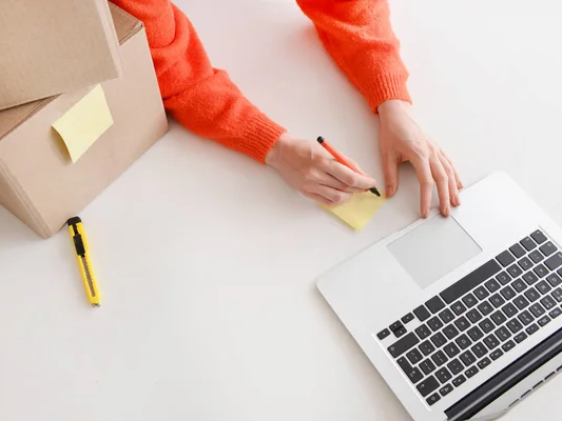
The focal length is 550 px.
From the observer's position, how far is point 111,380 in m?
0.67

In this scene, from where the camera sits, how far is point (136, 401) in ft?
2.16

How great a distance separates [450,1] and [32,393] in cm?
91

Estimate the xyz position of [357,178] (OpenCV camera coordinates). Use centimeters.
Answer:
(11, -4, 77)

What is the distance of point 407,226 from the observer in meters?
0.78

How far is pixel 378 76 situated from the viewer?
2.83 feet

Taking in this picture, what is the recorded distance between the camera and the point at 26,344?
2.25 ft

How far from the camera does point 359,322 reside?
2.31ft

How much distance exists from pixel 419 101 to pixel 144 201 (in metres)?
0.46

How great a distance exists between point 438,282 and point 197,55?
1.58ft

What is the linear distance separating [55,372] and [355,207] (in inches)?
17.5

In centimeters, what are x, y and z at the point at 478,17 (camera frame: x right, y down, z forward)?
(35, -34, 98)

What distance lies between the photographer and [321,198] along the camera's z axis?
784mm

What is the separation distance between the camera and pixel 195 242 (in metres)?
0.75

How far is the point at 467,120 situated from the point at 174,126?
0.46 metres

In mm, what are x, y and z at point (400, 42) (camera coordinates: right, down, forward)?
(203, -286, 938)

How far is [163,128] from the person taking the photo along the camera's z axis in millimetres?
830

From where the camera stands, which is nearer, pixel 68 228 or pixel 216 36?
pixel 68 228

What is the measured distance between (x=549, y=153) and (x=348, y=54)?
1.16 ft

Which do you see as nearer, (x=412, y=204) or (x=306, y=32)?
(x=412, y=204)

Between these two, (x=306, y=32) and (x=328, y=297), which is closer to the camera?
(x=328, y=297)
